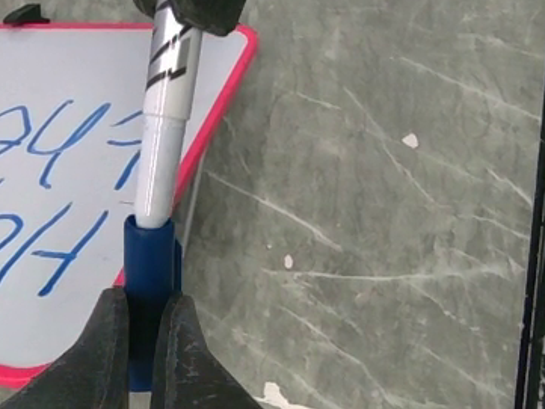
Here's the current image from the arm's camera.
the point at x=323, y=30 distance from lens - 453 millimeters
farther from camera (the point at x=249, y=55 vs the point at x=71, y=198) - the point at x=249, y=55
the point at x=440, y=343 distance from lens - 380 millimeters
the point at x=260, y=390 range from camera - 383 millimeters
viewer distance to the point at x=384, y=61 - 440 millimeters
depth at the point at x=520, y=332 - 377 millimeters
